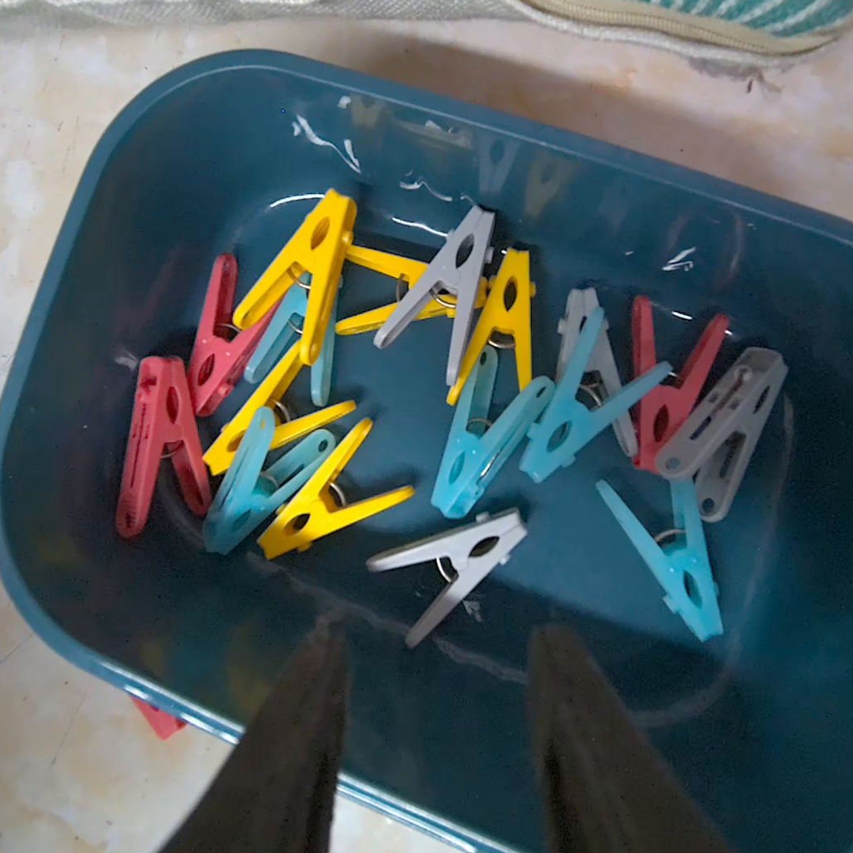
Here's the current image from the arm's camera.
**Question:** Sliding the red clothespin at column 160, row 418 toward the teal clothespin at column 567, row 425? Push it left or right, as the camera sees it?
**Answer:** right

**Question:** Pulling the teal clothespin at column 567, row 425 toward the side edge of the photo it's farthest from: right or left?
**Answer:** left

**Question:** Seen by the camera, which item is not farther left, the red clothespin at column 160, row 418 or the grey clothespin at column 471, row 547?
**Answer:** the grey clothespin

